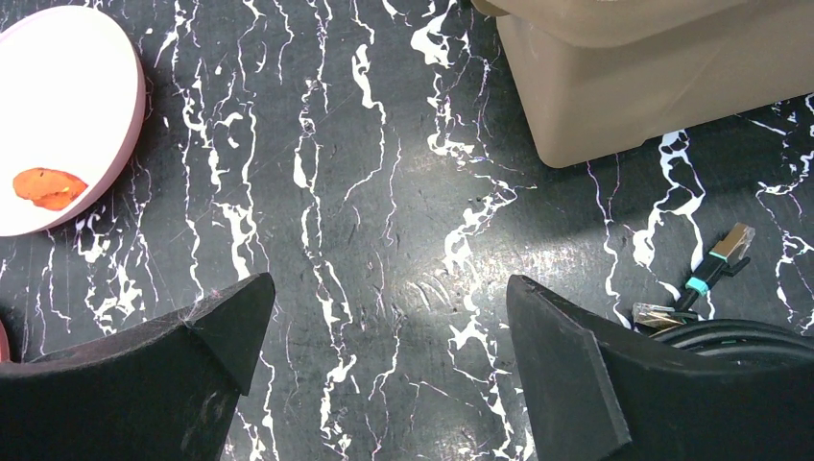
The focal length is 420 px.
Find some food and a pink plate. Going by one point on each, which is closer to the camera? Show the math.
Food: pixel (52, 187), depth: about 32.2 cm
Pink plate: pixel (72, 77), depth: about 35.7 cm
Depths: 32.2 < 35.7
Answer: food
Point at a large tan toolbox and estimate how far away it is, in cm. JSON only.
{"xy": [634, 69], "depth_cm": 14.9}
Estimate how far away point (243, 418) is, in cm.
26.9
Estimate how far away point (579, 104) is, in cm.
16.8
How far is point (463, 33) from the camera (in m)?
0.289
